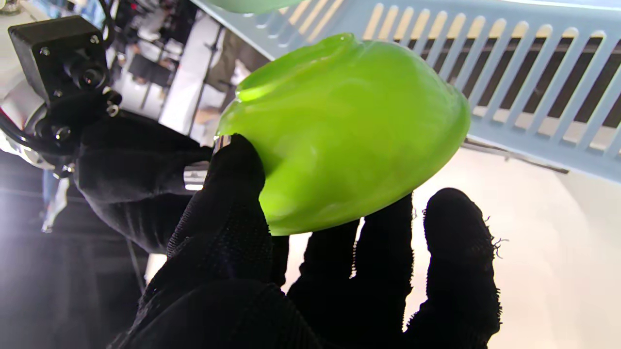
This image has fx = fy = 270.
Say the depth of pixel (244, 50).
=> 112.7 cm.
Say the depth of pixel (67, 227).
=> 294.2 cm.
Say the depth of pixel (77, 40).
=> 14.6 cm.
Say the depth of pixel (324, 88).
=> 10.1 cm.
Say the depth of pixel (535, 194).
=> 36.3 cm.
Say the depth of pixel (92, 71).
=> 15.8 cm.
